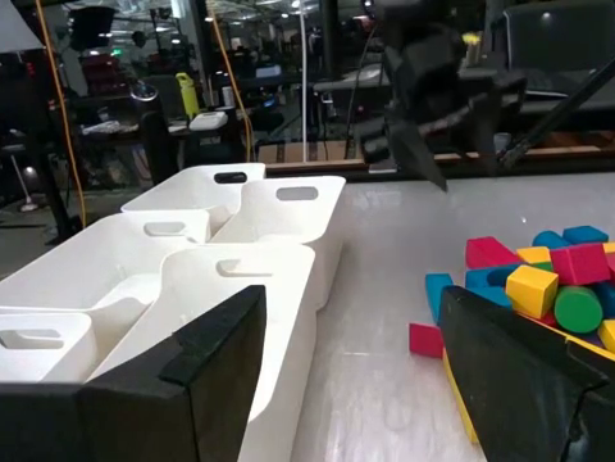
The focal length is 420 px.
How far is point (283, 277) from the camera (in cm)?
37.0
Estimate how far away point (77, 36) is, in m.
3.155
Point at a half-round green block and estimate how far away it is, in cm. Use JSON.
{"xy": [577, 308], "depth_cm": 30.9}
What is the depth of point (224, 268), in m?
0.380
